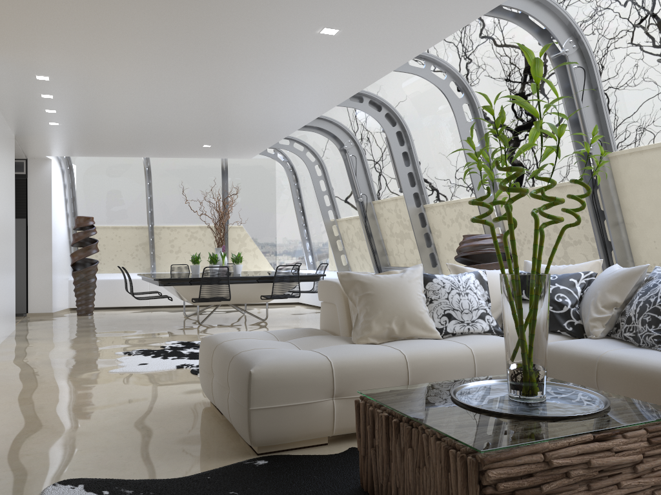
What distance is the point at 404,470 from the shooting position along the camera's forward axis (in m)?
2.17

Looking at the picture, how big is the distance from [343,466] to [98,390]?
100 inches

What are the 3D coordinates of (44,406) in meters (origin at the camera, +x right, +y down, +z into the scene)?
(-2.00, 1.11, 4.00)

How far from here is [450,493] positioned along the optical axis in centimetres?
188

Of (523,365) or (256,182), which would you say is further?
(256,182)

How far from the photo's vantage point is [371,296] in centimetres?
370

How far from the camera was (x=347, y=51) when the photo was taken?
5.23 m

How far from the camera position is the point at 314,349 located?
3.50 m

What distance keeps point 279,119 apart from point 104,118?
7.65 feet

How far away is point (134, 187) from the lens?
38.8 ft

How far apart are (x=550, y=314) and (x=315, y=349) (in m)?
1.61

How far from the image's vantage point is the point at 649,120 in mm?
4773

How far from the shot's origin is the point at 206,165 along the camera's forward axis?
11864 millimetres

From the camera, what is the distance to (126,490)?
8.22 ft

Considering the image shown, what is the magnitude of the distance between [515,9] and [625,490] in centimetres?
409

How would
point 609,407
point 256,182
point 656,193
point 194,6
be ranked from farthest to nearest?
point 256,182, point 656,193, point 194,6, point 609,407

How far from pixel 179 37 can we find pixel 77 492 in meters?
3.71

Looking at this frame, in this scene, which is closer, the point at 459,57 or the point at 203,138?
the point at 459,57

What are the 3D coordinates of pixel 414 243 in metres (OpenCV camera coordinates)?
(1.26, -0.05, 8.62)

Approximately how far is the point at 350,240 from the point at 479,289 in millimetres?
6688

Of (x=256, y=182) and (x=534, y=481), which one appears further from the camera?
(x=256, y=182)

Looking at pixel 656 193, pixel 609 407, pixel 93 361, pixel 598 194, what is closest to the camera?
pixel 609 407

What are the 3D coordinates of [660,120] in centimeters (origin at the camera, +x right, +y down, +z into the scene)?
(270, -104, 469)
